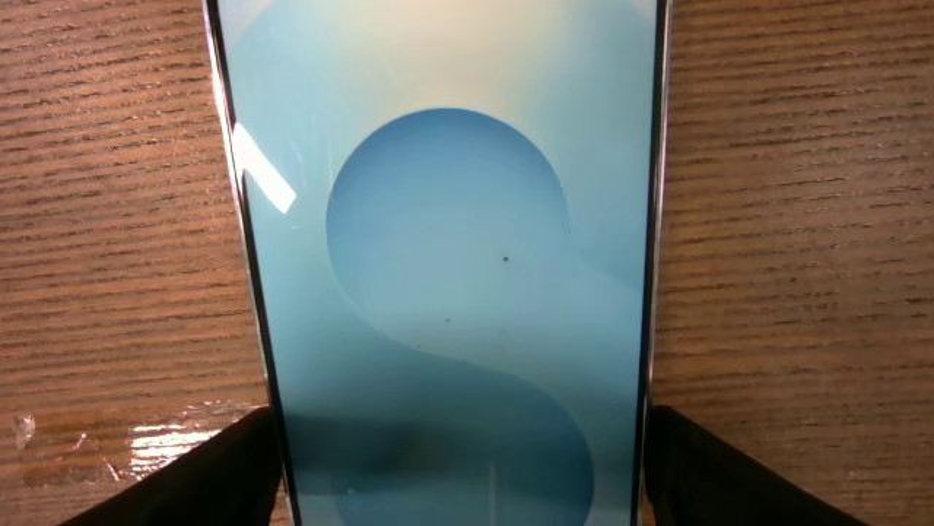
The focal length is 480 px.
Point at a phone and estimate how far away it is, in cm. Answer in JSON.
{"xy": [442, 124], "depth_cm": 7.9}
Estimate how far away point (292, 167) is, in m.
0.08
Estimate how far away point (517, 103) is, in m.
0.08
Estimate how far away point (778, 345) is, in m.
0.09
